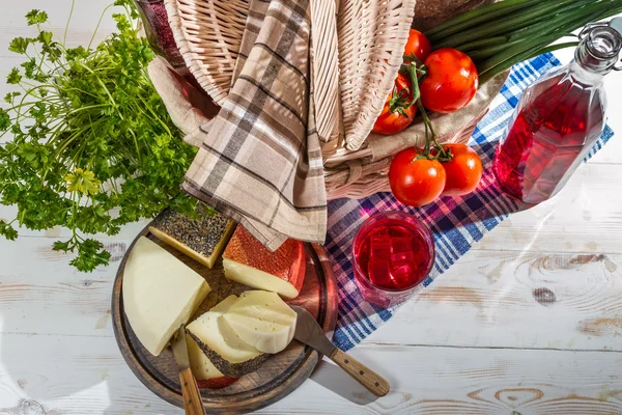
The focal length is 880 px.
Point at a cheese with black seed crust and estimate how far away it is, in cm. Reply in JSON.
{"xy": [225, 342], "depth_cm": 97.9}
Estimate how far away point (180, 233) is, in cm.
102.5
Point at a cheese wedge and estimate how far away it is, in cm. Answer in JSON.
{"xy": [159, 294], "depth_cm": 99.9}
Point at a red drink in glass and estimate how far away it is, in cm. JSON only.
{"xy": [392, 257], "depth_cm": 102.7}
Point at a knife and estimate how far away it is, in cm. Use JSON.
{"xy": [337, 354], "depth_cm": 99.8}
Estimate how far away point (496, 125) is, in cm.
107.9
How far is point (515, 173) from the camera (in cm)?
102.8
